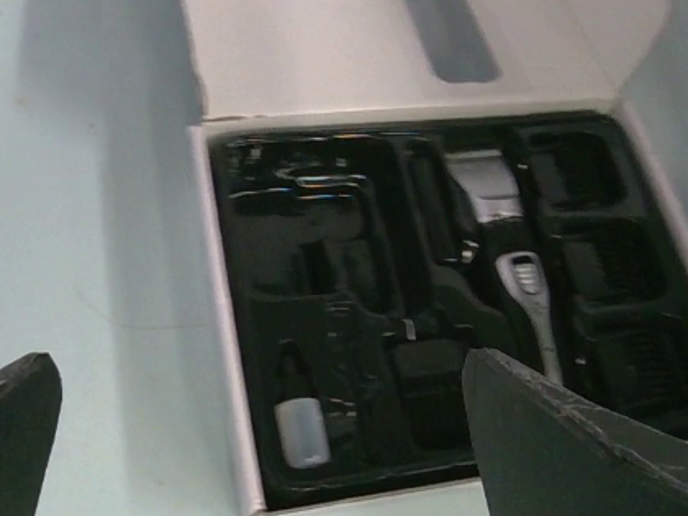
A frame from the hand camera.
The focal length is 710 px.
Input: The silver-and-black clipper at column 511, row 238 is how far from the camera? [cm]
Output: 41.0 cm
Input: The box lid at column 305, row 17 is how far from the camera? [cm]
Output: 44.3 cm
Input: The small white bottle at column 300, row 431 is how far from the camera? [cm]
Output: 33.0 cm
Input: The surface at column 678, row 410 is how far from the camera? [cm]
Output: 38.2 cm
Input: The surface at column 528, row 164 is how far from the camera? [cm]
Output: 43.9 cm
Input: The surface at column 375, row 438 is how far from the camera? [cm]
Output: 33.6 cm
